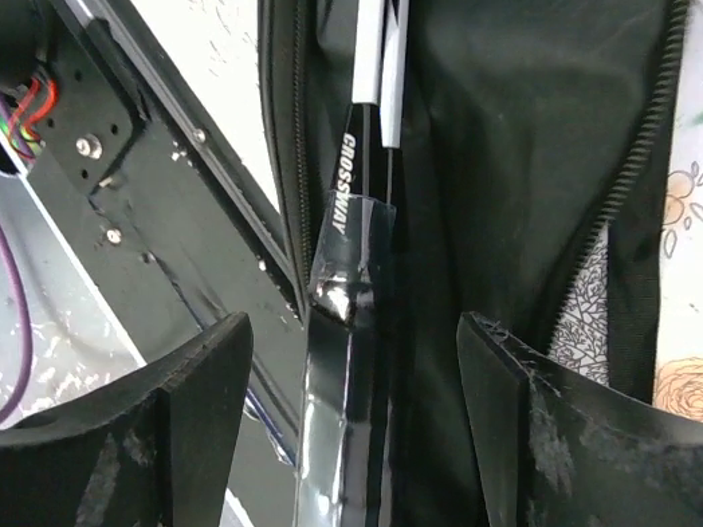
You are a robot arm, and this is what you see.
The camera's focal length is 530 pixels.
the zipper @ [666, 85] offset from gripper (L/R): Right 10.8 cm
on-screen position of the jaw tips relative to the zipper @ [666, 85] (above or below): Below
